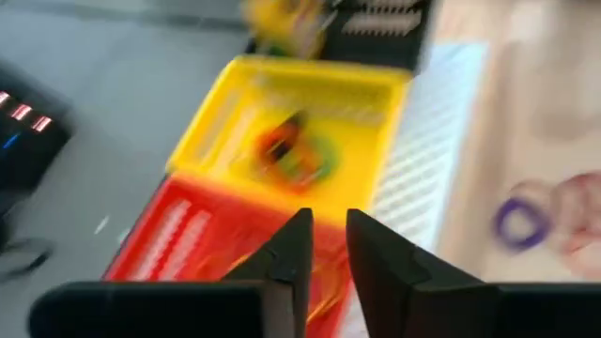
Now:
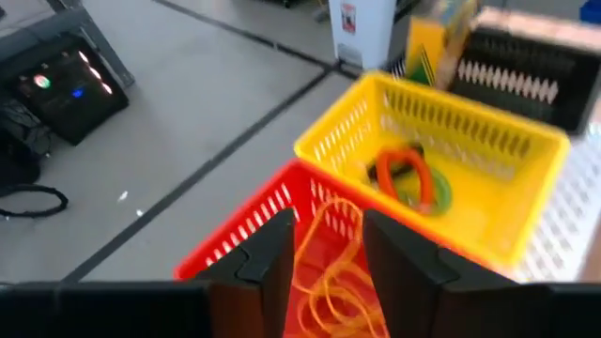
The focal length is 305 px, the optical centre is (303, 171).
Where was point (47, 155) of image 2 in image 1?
[9, 212]
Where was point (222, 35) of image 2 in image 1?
[143, 28]
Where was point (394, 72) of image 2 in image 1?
[258, 51]
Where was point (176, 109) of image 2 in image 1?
[123, 121]
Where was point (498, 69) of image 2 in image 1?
[358, 15]
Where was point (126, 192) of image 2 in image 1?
[105, 219]
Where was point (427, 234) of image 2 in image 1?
[287, 211]
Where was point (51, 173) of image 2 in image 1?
[23, 223]
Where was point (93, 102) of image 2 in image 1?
[35, 141]
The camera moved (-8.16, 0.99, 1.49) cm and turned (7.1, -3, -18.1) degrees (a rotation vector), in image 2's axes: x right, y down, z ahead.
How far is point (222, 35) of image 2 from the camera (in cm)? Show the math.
In image 1: (143, 28)
Lens distortion: small
Corrected for the turn = (143, 28) rotated by (-7.1, 3, 18.1) degrees = (213, 38)
Shift in x = 213 − 222 = -9 px, too small to triangulate
Estimated depth ≈ 251.0 cm
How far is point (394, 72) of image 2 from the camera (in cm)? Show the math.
In image 1: (258, 51)
Lens distortion: small
Corrected for the turn = (258, 51) rotated by (-7.1, 3, 18.1) degrees = (307, 87)
Shift in x = 307 − 394 = -87 px
Pixels from centre = 307 − 303 = 4 px
Depth = (focal length × move right − pixels from centre × move ahead) / shift = (305 × (-8.16) − 4 × 1.49) / (-87) = (-2488.8 − 5.96) / (-87) = -2494.76 / (-87) = 28.7 cm
